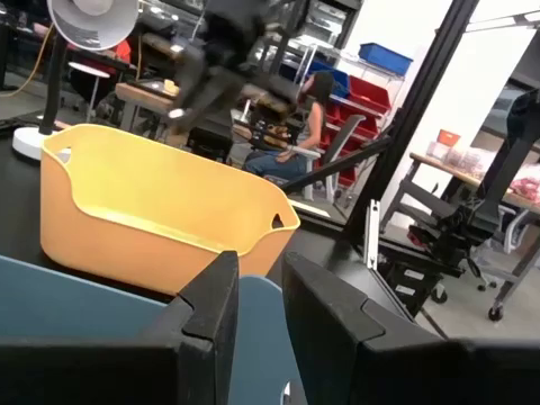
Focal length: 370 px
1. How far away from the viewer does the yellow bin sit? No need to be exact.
About 22 inches.
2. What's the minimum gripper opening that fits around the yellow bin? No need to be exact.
About 10 inches.
